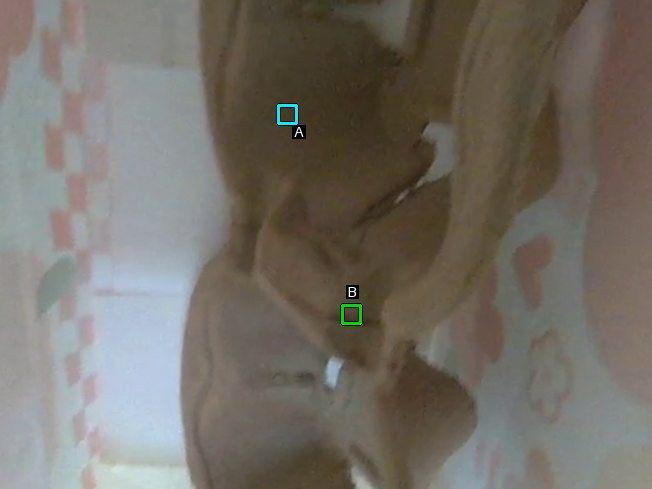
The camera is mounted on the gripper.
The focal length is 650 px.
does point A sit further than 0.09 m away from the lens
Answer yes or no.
yes
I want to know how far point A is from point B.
0.047 m
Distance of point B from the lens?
0.122 m
